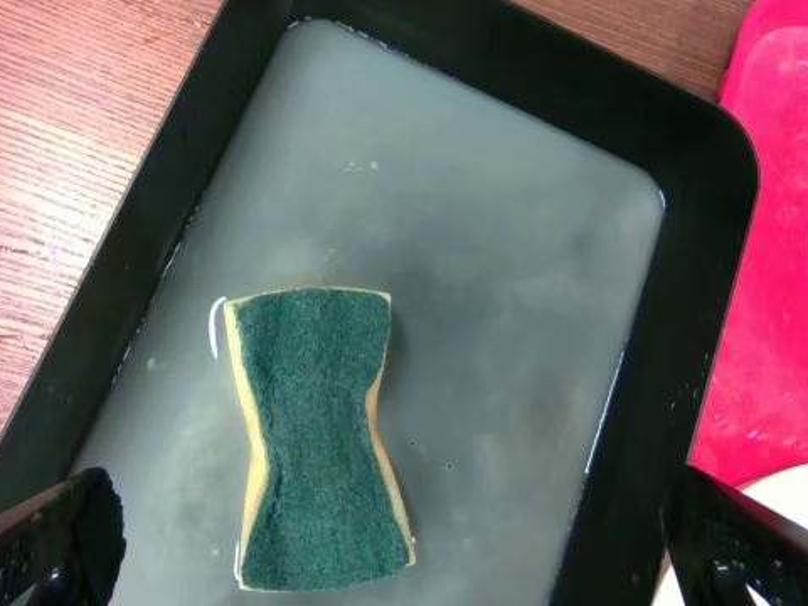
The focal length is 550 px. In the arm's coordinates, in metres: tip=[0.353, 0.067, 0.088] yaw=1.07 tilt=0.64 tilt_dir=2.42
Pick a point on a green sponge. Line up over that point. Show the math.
Green sponge: pixel (327, 536)
Where the gripper would land: (351, 452)
Offset right in the picture: about -0.008 m
Offset up in the picture: about -0.024 m
Picture right, in the arm's axes = (cos(yaw), sin(yaw)) = (cos(1.07), sin(1.07)) = (0.480, 0.877)
Picture up, in the arm's axes = (-sin(yaw), cos(yaw)) = (-0.877, 0.480)
Move = offset right * picture right + offset up * picture up = -0.008 * (0.480, 0.877) + (-0.024) * (-0.877, 0.480) = (0.017, -0.019) m
Goal = tip + move = (0.353, 0.067) + (0.017, -0.019) = (0.370, 0.048) m
Distance to move = sqrt(0.017^2 + (-0.019)^2) = 0.025 m
Lined up to begin with (within 0.02 m)? 0.025 >= 0.02, so no
